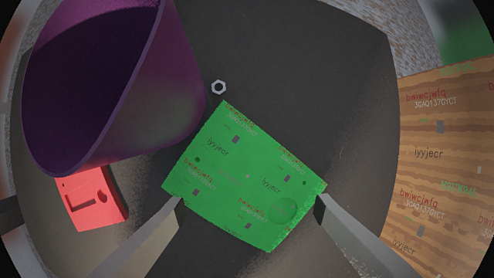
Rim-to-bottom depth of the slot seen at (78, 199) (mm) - 6 millimetres
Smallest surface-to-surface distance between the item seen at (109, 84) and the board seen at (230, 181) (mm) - 6 millimetres
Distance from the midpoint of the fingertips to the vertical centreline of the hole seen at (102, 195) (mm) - 168 millimetres
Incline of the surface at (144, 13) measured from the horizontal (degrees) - 90 degrees
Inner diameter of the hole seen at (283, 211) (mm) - 32 millimetres
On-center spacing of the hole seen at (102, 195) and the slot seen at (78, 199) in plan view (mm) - 57 millimetres
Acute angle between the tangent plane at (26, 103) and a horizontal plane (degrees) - 90 degrees
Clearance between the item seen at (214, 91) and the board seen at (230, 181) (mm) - 8 millimetres
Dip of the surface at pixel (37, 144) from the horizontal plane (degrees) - 90 degrees
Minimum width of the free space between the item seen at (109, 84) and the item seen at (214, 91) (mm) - 7 millimetres
